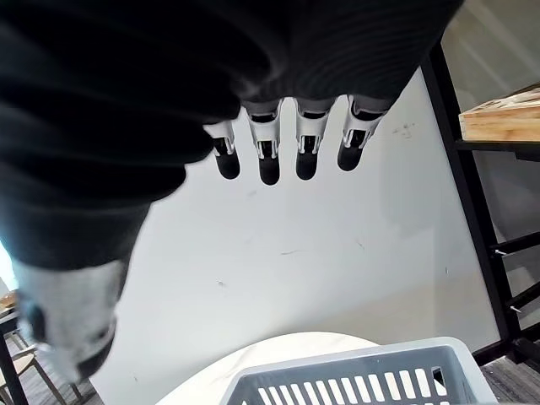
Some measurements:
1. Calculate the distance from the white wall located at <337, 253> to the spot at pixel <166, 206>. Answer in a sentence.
The 3D distance between the white wall located at <337, 253> and the spot at pixel <166, 206> comes to 17.5 in.
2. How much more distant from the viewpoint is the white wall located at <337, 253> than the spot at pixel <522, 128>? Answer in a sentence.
The white wall located at <337, 253> is more remote from the camera than the spot at pixel <522, 128> by 10.2 in.
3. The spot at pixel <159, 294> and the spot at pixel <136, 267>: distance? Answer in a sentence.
The distance from the spot at pixel <159, 294> to the spot at pixel <136, 267> is 3.6 in.
